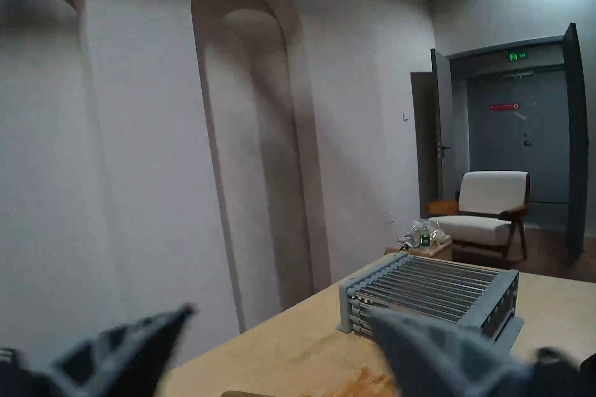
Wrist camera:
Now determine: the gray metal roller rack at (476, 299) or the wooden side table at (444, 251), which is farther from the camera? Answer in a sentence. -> The wooden side table is deeper.
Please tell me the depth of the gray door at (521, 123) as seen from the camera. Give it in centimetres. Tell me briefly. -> Looks like 462.5 cm.
